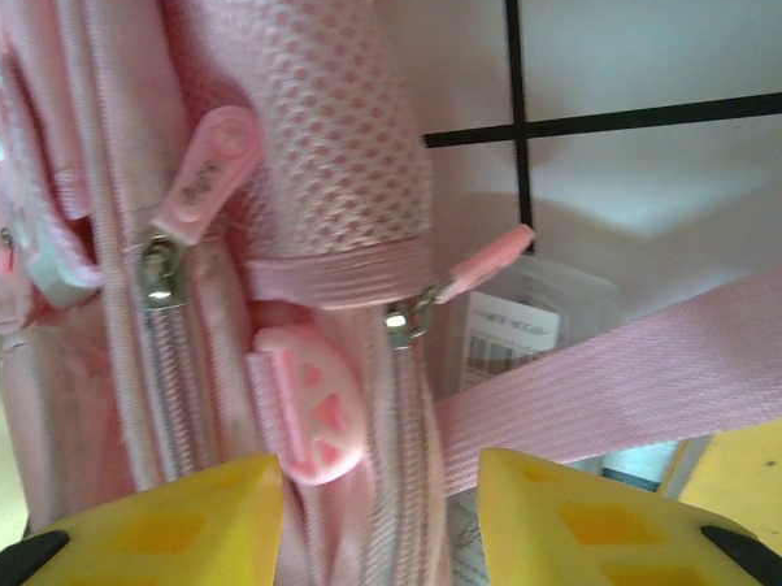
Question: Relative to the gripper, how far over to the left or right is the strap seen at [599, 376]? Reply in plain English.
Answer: The side offset from the fingertips to the strap seen at [599, 376] works out to 0.047m to the right.

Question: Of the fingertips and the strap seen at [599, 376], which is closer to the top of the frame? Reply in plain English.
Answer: The strap seen at [599, 376] is nearer the top of the frame than the fingertips.

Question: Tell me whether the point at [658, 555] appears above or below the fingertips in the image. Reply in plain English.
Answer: The point at [658, 555] appears below the fingertips in the image.

